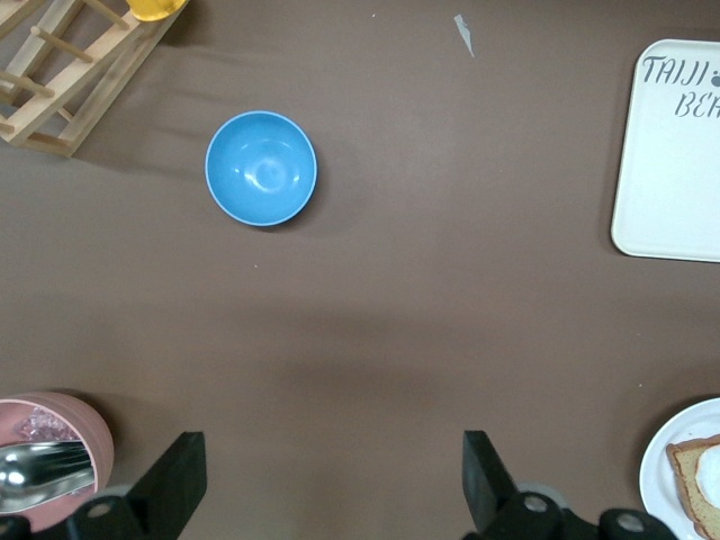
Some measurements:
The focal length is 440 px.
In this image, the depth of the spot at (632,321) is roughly 22.9in.
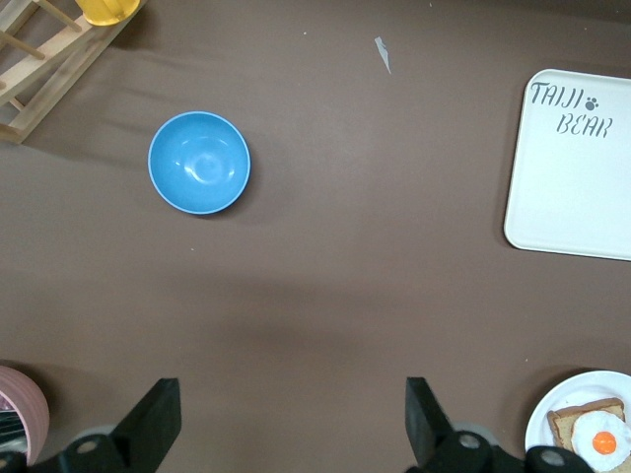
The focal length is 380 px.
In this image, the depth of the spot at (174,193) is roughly 20.6in.
